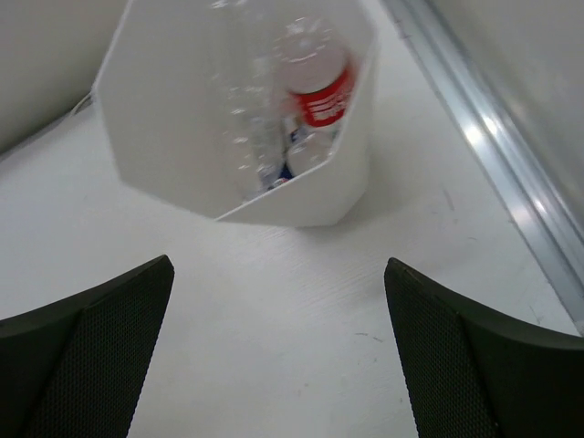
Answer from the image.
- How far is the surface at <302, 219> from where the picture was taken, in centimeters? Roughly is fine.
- approx. 37 cm
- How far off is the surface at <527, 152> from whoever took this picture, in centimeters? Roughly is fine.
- approx. 45 cm
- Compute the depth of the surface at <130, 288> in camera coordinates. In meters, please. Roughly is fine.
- approx. 0.11 m
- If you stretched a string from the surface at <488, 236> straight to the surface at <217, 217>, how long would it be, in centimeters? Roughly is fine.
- approx. 35 cm
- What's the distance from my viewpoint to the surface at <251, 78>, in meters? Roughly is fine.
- approx. 0.39 m
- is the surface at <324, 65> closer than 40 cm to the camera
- yep
